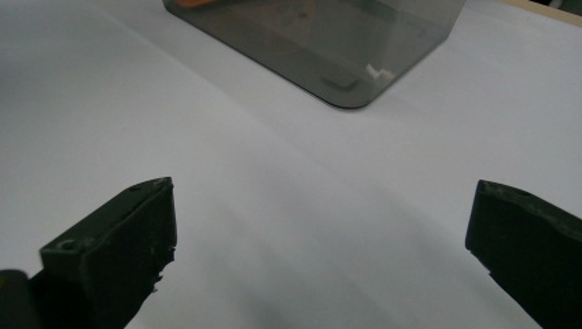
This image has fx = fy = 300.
Relative to the camera, pixel <306, 202> sits at a depth of 6.1 in.
Seen from the camera, the grey bin at pixel <357, 82> lies at a depth of 8.5 in.
From the viewpoint of this photo, pixel <424, 180> is 6.6 in away.
From the viewpoint of this photo, pixel <250, 98> is 8.1 in away.
